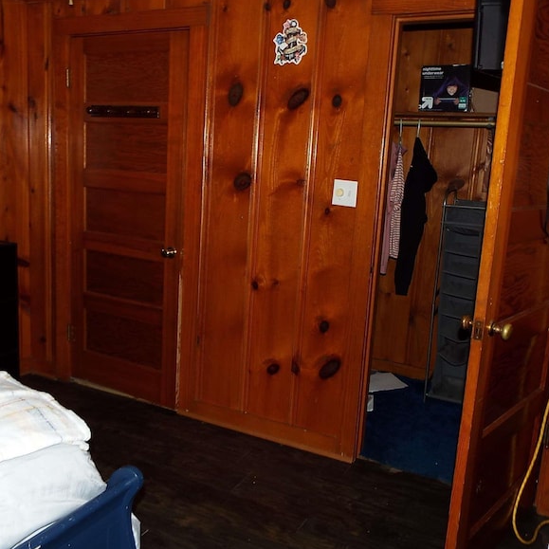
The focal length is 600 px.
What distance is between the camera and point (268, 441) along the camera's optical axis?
3.10 m

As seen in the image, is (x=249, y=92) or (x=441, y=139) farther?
(x=441, y=139)

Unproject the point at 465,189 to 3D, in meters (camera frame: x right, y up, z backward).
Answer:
(1.22, 0.55, -3.86)

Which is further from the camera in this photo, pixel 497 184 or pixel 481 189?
pixel 481 189

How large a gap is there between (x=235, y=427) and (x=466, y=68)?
2460 millimetres

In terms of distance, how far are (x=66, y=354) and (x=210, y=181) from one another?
150cm

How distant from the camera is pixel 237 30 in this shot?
2927 mm

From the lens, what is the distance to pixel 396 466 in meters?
2.91

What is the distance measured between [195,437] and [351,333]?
97cm

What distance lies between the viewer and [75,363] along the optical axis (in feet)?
12.2

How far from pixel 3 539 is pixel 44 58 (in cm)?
296

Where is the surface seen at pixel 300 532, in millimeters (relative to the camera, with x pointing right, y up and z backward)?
(100, -1010, -2365)

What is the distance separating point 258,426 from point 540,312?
1566 mm

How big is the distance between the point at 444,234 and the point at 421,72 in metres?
1.05

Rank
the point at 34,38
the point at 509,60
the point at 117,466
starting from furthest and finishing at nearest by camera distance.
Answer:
the point at 34,38 > the point at 117,466 > the point at 509,60

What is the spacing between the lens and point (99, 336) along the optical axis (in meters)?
3.63

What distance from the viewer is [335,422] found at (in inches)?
117

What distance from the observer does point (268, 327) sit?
3064 millimetres

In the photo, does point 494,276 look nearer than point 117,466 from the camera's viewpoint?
Yes

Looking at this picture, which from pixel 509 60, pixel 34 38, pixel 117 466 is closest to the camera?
pixel 509 60

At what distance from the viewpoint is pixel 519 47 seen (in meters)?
1.63

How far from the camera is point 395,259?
4.08 meters

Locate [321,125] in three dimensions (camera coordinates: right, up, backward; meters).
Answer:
(0.22, 0.70, -2.81)
